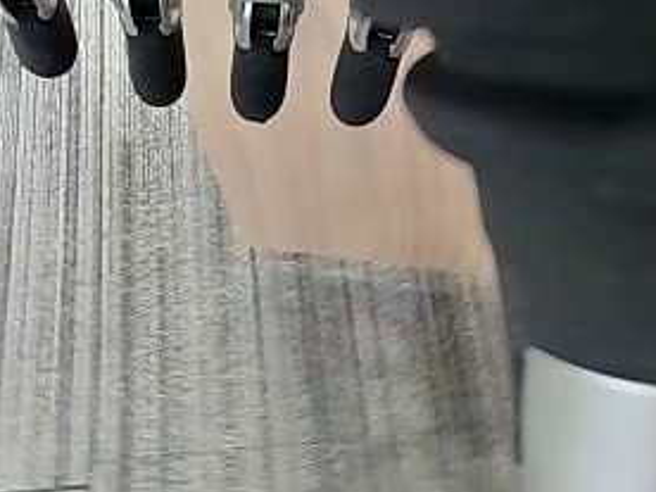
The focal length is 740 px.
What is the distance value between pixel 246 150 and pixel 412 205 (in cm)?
8.7

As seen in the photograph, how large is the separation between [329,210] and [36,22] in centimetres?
26.2

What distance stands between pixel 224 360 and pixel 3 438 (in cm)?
15.8

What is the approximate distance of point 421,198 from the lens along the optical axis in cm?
37.5

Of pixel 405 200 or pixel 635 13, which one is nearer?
pixel 635 13

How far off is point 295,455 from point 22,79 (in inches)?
15.26

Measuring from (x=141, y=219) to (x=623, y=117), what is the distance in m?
0.496

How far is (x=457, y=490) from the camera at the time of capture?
0.427 meters

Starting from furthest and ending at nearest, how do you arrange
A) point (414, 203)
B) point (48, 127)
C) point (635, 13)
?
point (48, 127) > point (414, 203) > point (635, 13)

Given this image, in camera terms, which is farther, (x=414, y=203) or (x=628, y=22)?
(x=414, y=203)

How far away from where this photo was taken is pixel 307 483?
434mm

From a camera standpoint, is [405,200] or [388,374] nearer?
[405,200]

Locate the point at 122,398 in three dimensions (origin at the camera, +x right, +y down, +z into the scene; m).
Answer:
(-0.134, 0.099, 0.467)

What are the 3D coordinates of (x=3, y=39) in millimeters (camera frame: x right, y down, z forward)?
(-281, -181, 621)

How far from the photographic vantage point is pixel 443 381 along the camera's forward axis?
45.5 centimetres

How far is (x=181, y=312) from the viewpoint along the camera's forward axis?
0.489 meters

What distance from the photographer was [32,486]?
17.58 inches

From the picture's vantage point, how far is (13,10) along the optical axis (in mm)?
144

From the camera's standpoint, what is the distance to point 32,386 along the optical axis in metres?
0.477

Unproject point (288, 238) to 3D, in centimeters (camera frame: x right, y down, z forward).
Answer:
(-2.4, -0.4, 44.2)

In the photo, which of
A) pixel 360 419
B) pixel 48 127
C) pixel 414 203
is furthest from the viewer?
pixel 48 127

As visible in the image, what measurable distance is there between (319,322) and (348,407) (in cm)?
5.8

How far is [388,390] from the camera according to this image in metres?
0.455
